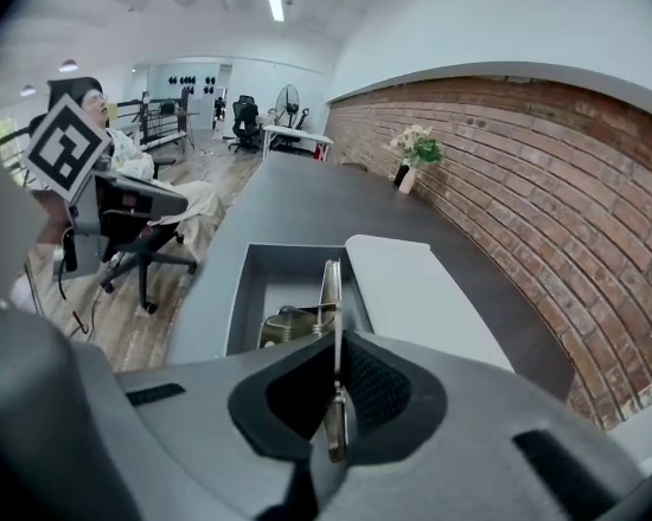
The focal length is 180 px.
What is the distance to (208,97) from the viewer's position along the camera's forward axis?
361.9 centimetres

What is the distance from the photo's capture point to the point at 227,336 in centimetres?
12.4

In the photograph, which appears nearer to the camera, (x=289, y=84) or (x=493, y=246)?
(x=493, y=246)

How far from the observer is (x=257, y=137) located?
3.404 meters

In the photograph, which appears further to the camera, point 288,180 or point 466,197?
point 466,197

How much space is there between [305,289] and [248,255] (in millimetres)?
85

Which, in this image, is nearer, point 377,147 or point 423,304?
point 423,304

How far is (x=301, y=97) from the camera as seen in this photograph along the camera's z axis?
11.027ft

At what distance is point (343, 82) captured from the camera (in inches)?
81.43

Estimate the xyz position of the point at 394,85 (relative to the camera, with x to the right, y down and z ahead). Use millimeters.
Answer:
(551, -1471, 1034)

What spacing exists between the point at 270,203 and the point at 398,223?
353 mm

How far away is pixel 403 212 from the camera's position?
0.567 m

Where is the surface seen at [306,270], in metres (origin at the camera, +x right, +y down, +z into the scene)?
(-0.027, 0.014, 0.245)

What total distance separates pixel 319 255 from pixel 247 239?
139 mm

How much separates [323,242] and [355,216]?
161mm

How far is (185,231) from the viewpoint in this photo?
70.6cm

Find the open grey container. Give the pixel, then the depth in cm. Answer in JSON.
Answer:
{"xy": [270, 290], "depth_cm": 22.5}

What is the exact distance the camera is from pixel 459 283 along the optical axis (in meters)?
0.338
